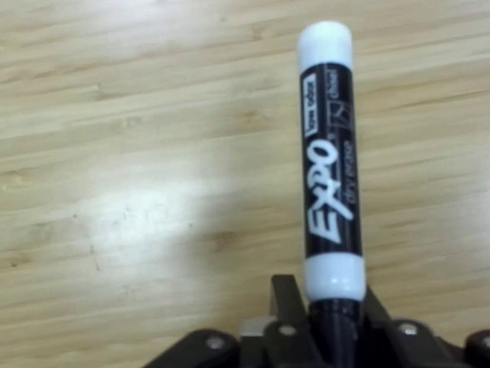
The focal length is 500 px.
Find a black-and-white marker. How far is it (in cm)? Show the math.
Location: (335, 281)
Endpoints: (303, 163), (356, 160)
Size in pixels = sqrt((356 - 303)^2 + (163 - 160)^2) = 53 px
Real size ≈ 1.6 cm
Depth = focal length * real size / size in pixels = 500 * 1.6 / 53 = 15.1 cm
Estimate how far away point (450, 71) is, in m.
0.204
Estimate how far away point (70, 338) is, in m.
0.211
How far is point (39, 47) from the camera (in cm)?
20.9
